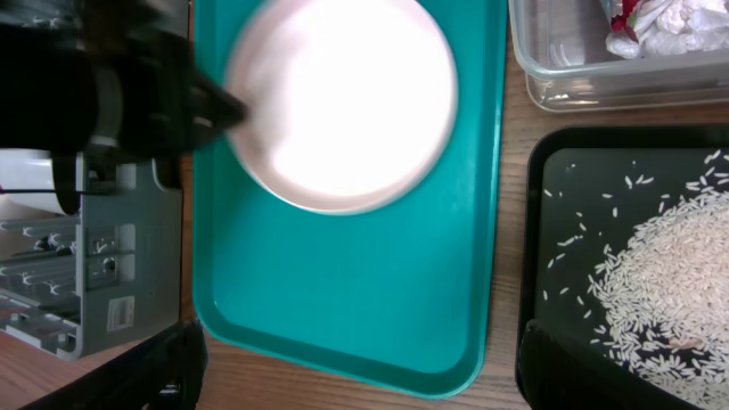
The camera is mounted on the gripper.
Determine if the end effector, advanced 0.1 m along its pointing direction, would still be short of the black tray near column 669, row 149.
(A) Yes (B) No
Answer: A
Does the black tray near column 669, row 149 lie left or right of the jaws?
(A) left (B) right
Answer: B
